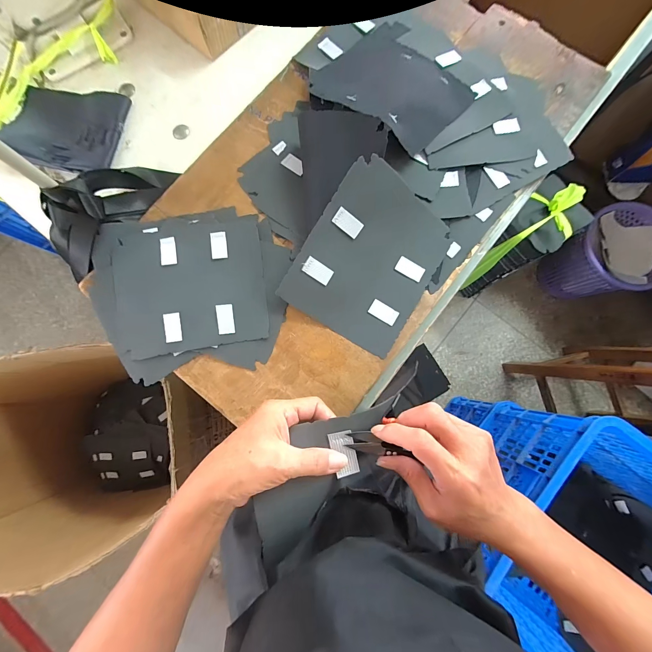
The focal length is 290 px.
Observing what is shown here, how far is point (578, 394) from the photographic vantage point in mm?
1115

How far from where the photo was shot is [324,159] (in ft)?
1.163

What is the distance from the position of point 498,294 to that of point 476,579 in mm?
1120

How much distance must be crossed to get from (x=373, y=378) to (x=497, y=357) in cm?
99.7

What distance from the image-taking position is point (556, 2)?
2.846 feet

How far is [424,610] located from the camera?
0.182 m

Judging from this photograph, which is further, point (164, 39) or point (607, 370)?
point (607, 370)

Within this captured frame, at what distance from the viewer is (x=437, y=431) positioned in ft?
0.691

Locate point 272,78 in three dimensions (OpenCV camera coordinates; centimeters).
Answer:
(-8.2, -37.7, 45.3)

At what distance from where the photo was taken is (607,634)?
217mm

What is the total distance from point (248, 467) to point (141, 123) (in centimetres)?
52.3

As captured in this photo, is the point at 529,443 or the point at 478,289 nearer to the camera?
the point at 529,443

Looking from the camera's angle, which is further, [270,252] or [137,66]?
[137,66]

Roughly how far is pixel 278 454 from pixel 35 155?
1.788ft

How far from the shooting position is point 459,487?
7.74 inches

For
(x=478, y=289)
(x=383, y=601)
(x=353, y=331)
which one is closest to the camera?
(x=383, y=601)

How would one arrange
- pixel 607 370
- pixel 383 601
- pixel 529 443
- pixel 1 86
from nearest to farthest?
pixel 383 601
pixel 1 86
pixel 529 443
pixel 607 370

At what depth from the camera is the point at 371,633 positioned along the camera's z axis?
148 mm

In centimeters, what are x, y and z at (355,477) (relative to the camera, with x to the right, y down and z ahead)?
(3.6, 18.7, 35.6)

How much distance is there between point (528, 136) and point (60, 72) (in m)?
0.718

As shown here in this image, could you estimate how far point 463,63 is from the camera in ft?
1.474

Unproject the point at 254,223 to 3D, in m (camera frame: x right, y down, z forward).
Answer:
(-0.098, -0.140, 0.403)

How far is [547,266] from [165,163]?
134.9 cm
